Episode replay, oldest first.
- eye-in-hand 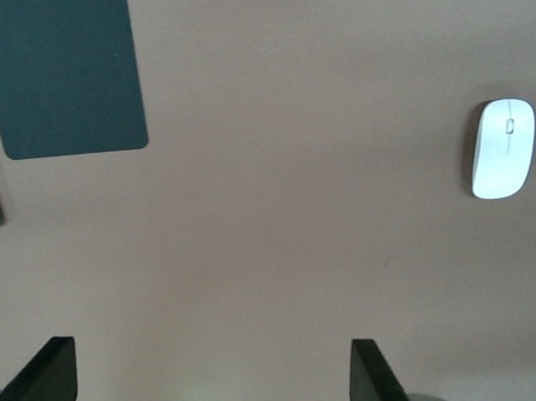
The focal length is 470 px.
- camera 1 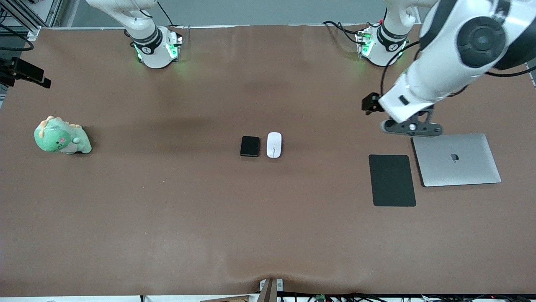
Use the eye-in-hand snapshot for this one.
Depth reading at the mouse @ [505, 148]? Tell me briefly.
The mouse @ [505, 148] sits about 20.0 inches away.
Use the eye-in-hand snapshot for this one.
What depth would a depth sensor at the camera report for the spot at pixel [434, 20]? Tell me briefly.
It's roughly 19.0 inches from the lens.
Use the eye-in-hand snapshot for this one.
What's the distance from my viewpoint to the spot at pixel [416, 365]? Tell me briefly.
The spot at pixel [416, 365] sits about 25.1 inches away.
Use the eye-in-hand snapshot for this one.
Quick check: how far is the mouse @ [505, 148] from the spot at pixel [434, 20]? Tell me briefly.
About 6.1 inches apart.
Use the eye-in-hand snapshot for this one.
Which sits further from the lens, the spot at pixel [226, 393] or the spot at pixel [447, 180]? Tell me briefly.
The spot at pixel [226, 393], by depth.
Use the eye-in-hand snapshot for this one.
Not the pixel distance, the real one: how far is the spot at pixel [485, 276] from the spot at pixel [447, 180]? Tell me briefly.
Approximately 5.6 inches.
